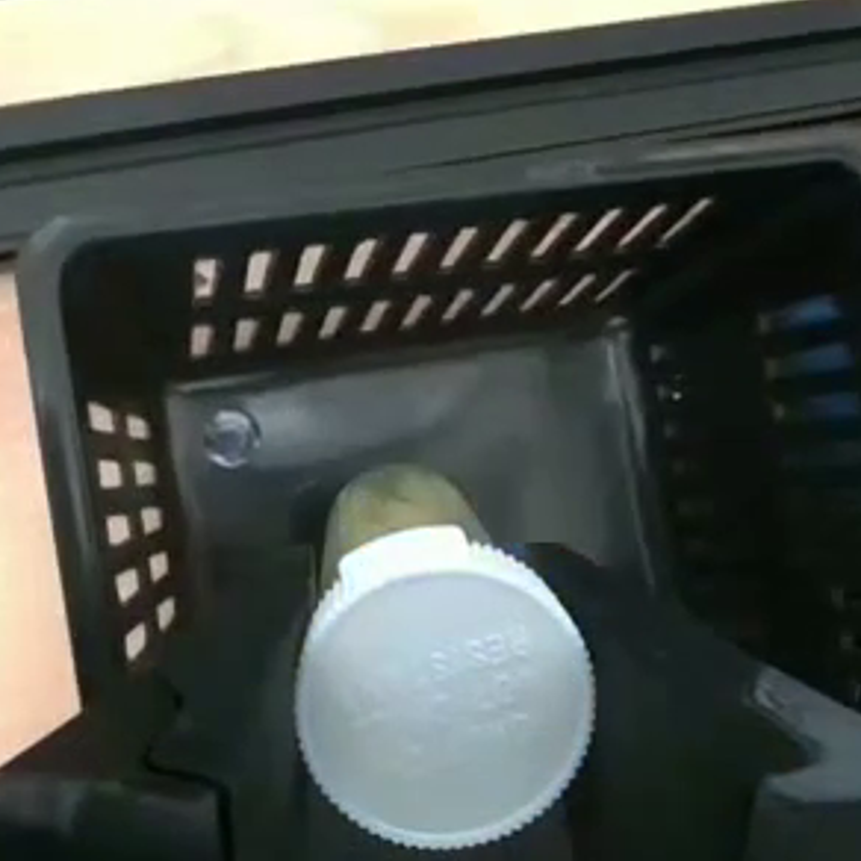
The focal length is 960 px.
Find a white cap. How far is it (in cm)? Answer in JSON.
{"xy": [443, 667], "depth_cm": 8.0}
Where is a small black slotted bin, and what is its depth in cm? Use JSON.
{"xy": [608, 337], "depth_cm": 16.4}
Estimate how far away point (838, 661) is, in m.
0.133
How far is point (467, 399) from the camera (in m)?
0.158
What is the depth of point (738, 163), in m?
0.114
